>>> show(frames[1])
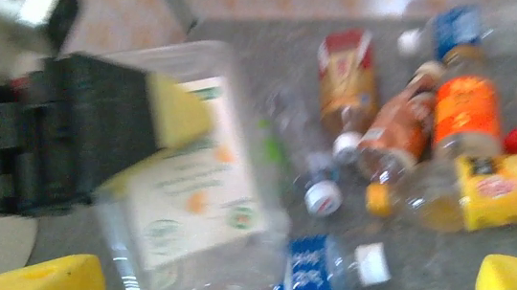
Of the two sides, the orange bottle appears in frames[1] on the right.
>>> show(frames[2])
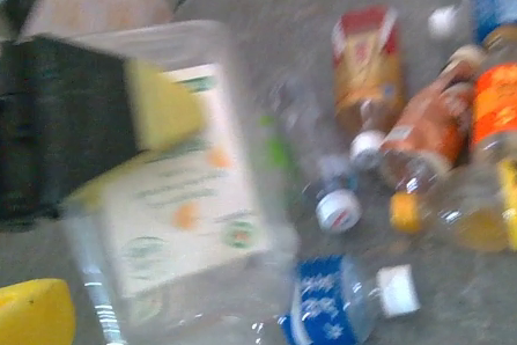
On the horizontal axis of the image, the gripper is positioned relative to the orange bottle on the left.
